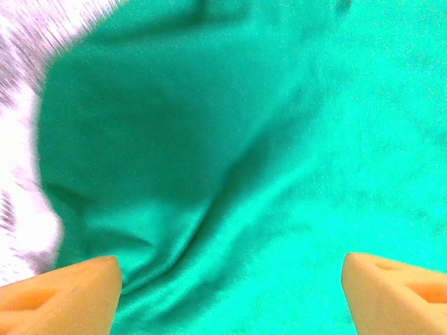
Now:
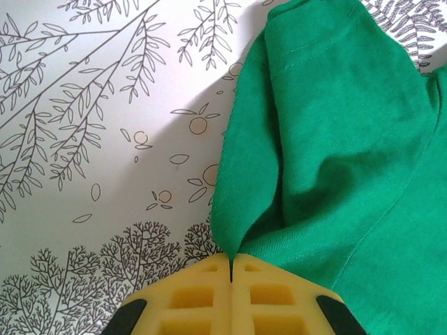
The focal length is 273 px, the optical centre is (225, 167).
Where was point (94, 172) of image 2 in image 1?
out of view
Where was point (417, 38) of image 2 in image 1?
out of view
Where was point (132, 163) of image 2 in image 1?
out of view
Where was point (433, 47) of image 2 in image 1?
out of view
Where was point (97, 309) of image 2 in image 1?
out of view
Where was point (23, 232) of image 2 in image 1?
out of view
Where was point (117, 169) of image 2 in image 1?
out of view
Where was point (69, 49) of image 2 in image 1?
out of view
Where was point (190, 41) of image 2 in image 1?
out of view
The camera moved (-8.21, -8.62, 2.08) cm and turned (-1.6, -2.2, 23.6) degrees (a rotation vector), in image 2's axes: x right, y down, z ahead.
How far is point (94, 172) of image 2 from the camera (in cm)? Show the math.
Same point in image 1: out of view, so can't triangulate
Estimated depth ≈ 11.8 cm
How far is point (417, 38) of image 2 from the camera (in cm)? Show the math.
Same point in image 1: out of view, so can't triangulate
Estimated depth ≈ 15.2 cm
